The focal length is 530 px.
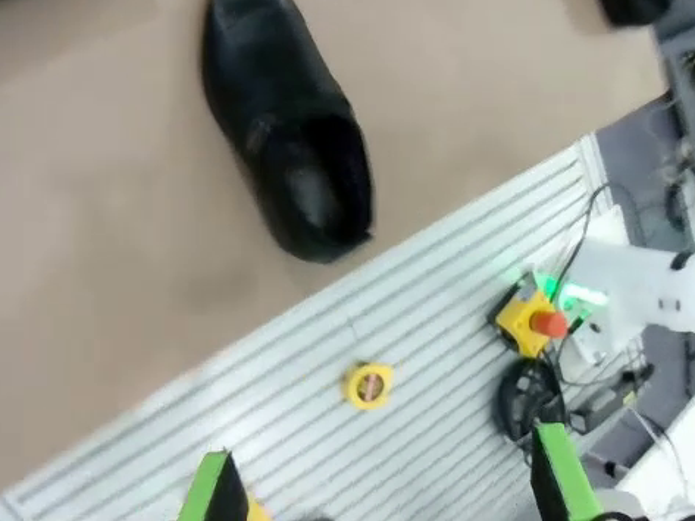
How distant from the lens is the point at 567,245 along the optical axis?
2.715ft

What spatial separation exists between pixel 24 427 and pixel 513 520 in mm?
820

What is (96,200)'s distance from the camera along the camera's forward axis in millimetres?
399

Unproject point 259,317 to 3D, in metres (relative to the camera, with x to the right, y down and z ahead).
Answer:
(-0.079, 0.050, 0.471)

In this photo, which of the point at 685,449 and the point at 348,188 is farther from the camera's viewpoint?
the point at 685,449

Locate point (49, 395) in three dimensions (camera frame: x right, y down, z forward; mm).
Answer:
(-253, 108, 393)

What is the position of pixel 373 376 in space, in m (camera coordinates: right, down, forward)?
(0.033, 0.147, 0.669)

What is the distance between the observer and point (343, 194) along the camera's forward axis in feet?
1.373

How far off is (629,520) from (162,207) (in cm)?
40.8

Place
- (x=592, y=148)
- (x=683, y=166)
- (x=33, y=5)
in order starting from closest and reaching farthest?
(x=33, y=5) < (x=592, y=148) < (x=683, y=166)

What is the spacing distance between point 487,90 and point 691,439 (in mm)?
888

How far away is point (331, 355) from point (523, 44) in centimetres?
45.0

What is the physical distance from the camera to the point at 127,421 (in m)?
0.559

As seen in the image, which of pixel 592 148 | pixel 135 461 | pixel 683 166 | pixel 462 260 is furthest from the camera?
pixel 683 166

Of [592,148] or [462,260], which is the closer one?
[462,260]

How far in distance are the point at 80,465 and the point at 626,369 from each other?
0.946 m

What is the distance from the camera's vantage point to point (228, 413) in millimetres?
611

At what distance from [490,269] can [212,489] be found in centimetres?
68.7

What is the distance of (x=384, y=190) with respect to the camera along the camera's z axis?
51.5cm

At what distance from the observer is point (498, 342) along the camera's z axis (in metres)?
0.785

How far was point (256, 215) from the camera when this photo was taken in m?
0.461

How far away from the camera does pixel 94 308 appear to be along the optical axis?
40.6cm
